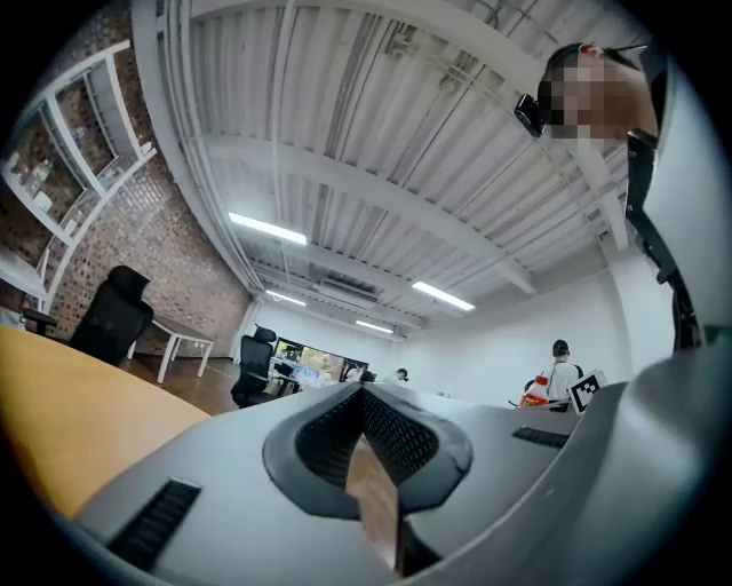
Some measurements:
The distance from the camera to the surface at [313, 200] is 2.04 m.
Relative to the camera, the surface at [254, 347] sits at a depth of 1.45 m.
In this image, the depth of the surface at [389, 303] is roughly 4.50 m.
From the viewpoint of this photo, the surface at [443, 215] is 1.73 m away.
